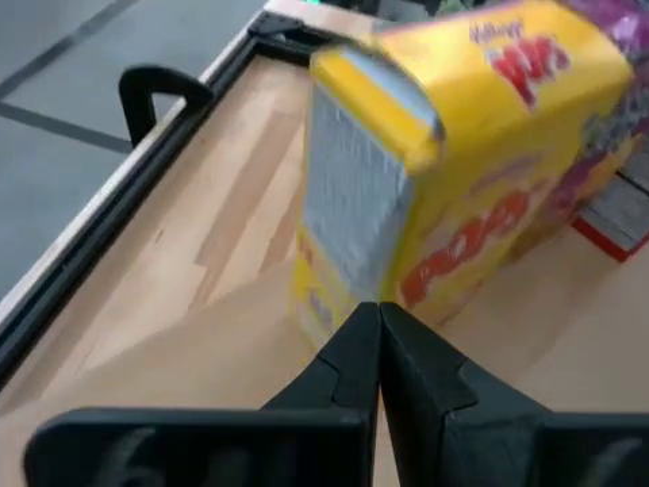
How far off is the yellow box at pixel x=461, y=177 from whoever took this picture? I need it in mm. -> roughly 90mm
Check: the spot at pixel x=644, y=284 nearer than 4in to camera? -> no
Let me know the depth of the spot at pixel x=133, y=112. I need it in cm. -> roughly 50.5cm
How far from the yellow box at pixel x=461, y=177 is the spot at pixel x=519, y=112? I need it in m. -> roughly 0.017m
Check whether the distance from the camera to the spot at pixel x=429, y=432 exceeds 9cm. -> no
